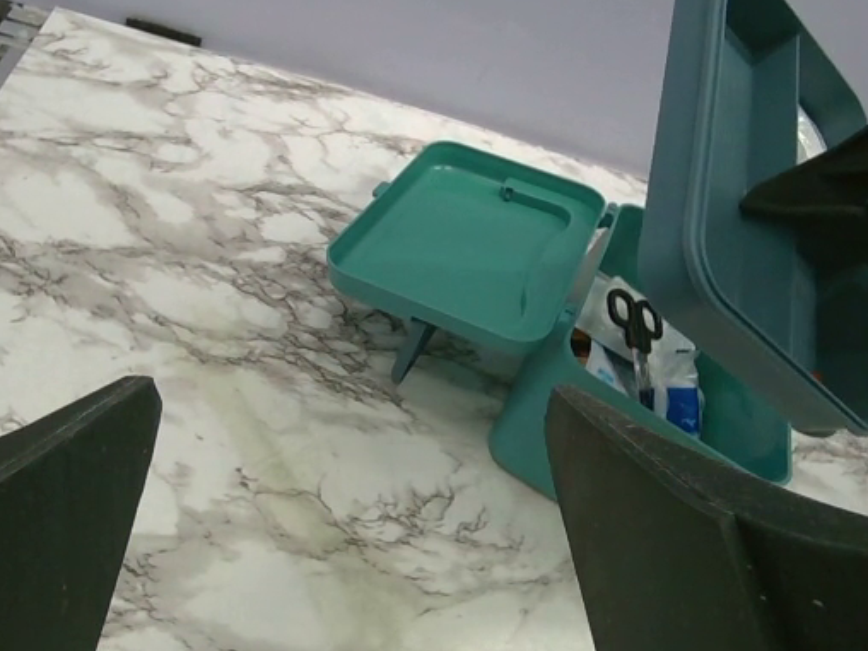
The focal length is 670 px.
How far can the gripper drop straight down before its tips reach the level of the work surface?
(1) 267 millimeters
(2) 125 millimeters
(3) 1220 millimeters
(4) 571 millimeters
1
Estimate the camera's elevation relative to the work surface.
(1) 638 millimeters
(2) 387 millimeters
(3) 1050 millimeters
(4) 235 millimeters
2
